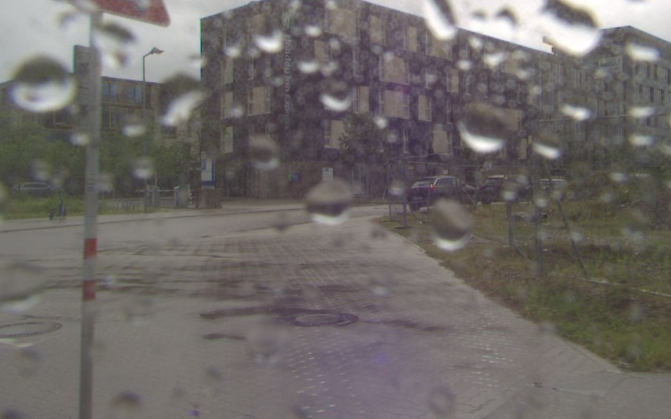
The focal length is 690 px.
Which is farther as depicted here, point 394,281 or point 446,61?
point 446,61

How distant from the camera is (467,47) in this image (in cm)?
6809

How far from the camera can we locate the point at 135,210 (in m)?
32.9

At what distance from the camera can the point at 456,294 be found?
796cm

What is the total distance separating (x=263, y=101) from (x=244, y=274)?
49405mm

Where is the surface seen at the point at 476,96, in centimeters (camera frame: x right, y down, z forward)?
(1447, -1111, 6927)

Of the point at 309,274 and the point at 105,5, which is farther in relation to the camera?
the point at 309,274

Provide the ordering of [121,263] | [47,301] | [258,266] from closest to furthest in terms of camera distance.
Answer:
[47,301] → [258,266] → [121,263]

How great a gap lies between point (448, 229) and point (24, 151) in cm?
3172

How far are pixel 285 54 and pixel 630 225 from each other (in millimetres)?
42171

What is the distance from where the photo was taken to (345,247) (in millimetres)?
14371

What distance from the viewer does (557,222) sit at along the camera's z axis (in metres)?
20.3

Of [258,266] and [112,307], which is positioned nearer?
[112,307]

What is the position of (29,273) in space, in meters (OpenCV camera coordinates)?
(-4.86, 0.98, 11.42)

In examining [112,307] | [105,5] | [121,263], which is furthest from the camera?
[121,263]

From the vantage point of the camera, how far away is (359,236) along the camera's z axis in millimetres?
17358

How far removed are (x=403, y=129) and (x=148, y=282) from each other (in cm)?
5320

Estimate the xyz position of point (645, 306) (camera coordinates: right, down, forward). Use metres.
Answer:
(2.81, 0.84, 6.08)

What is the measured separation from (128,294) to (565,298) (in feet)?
17.4

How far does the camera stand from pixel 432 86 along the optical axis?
2539 inches

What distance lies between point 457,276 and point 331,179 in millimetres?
46121

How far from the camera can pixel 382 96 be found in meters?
60.3

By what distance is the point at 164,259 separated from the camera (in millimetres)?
13106
